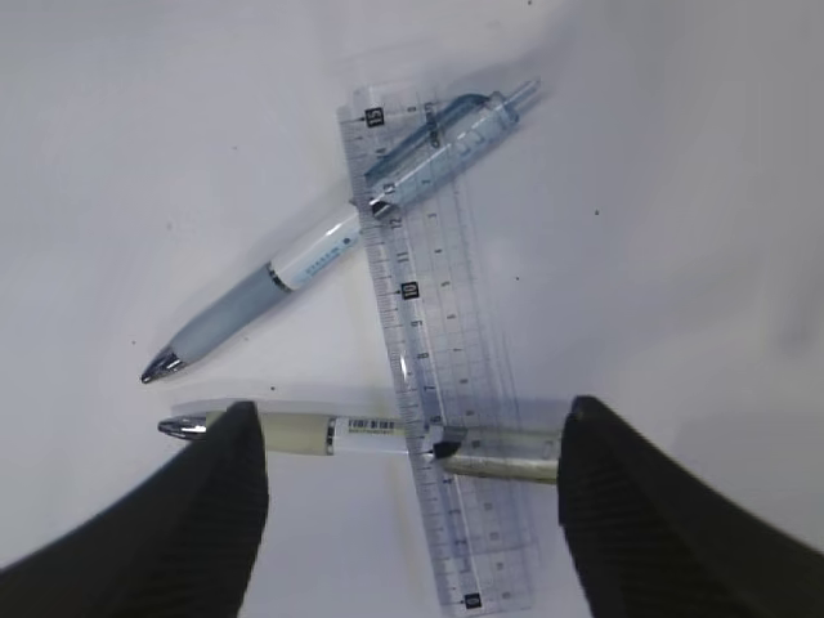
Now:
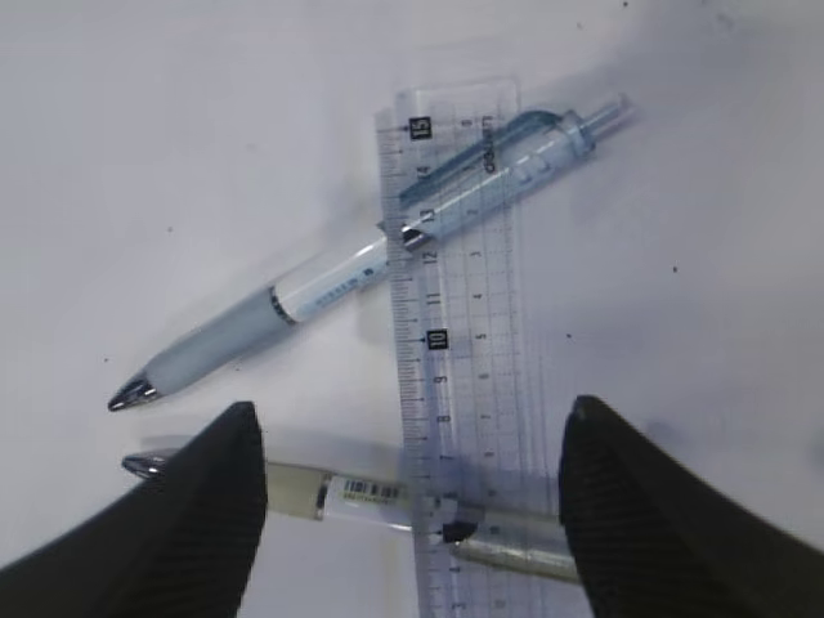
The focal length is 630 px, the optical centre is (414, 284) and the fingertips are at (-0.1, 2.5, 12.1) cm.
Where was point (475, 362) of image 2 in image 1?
[443, 306]
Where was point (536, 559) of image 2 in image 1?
[513, 464]
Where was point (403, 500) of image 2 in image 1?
[398, 429]
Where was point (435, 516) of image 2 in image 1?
[426, 439]
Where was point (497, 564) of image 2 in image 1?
[482, 473]
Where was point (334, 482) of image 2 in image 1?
[338, 422]
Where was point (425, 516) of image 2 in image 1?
[418, 439]
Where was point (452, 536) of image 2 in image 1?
[442, 453]
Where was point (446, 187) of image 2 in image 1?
[402, 164]
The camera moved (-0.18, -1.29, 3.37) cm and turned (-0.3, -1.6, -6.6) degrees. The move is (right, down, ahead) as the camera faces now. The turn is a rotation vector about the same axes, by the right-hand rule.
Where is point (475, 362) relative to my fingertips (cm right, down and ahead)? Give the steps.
Same point in image 1: (443, 306)
Lens distortion: small
Corrected for the turn = (443, 306) rotated by (0.3, 1.6, 6.6) degrees = (458, 307)
Shift in y = 307 - 362 = -55 px
Pixels from centre = 307 - 284 = 23 px
Depth = (focal length * move down - pixels from centre * move ahead) / shift = (630 * (-1.29) - 23 * 3.37) / (-55) = (-812.7 - 77.51) / (-55) = -890.21 / (-55) = 16.2 cm
Right of the camera = (x - centre x) * depth / focal length = (475 - 414) * 16.2 / 630 = 1.6 cm
Down from the camera = (y - centre y) * depth / focal length = (362 - 284) * 16.2 / 630 = 2.0 cm
Offset = (right, down, depth) - fingertips = (1.6, 2.0, 16.2) - (-0.1, 2.5, 12.1) = (1.7, -0.5, 4.1) cm
Between the fingers? no
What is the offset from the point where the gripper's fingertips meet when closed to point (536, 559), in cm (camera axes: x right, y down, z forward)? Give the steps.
Same point in image 1: (513, 464)
Lens distortion: small
Corrected for the turn = (513, 464) rotated by (0.3, 1.6, 6.6) degrees = (510, 472)
Shift in y = 472 - 559 = -87 px
Pixels from centre = 472 - 284 = 188 px
Depth = (focal length * move down - pixels from centre * move ahead) / shift = (630 * (-1.29) - 188 * 3.37) / (-87) = (-812.7 - 633.56) / (-87) = -1446.26 / (-87) = 16.6 cm
Right of the camera = (x - centre x) * depth / focal length = (536 - 414) * 16.6 / 630 = 3.2 cm
Down from the camera = (y - centre y) * depth / focal length = (559 - 284) * 16.6 / 630 = 7.2 cm
Offset = (right, down, depth) - fingertips = (3.2, 7.2, 16.6) - (-0.1, 2.5, 12.1) = (3.3, 4.7, 4.5) cm
Between the fingers? no
